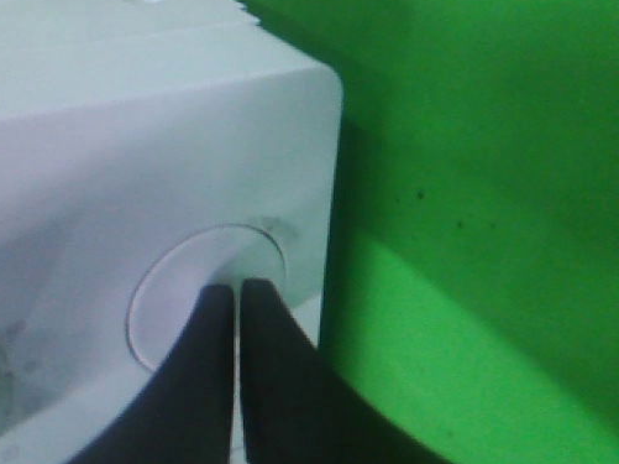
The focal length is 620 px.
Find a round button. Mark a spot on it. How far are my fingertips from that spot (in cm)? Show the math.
Where the fingertips would meet: pixel (225, 327), depth ≈ 12.0 cm
Round button: pixel (227, 254), depth ≈ 11.8 cm
Forward = object depth - fingertip depth = 11.8 - 12.0 = -0.2 cm
Right of the fingertips ≈ 0.1 cm
Down from the fingertips ≈ -1.4 cm
Straight-line distance = √(forward² + right² + down²) = √((-0.2)² + 0.1² + (-1.4)²) = 1.4 cm
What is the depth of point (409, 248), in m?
0.128
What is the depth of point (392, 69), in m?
0.124
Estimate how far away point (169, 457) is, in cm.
6.4
